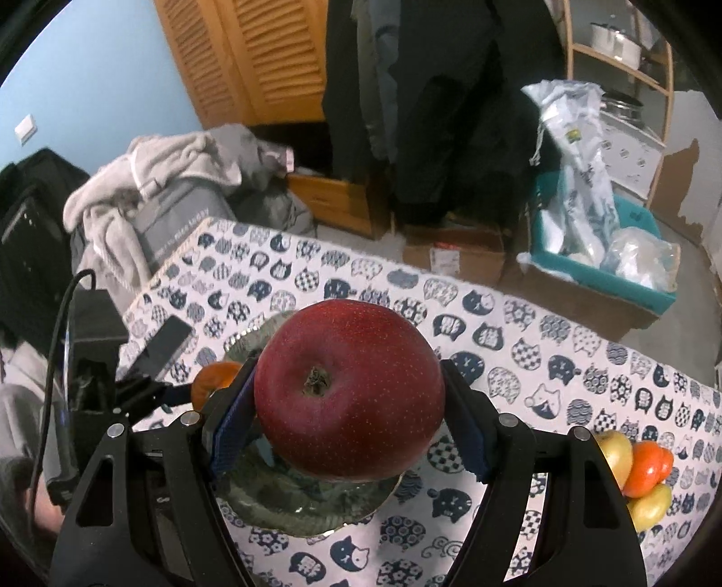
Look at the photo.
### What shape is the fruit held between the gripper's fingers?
The fruit is round and slightly flattened.

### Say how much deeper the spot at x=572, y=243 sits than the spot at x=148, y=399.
22.4 centimetres

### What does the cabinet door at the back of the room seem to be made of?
The cabinet door seems to be made of wood.

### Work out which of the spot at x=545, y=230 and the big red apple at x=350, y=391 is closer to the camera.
the big red apple at x=350, y=391

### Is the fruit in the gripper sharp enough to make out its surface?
Yes, it is clear enough to see small pale specks on its skin.

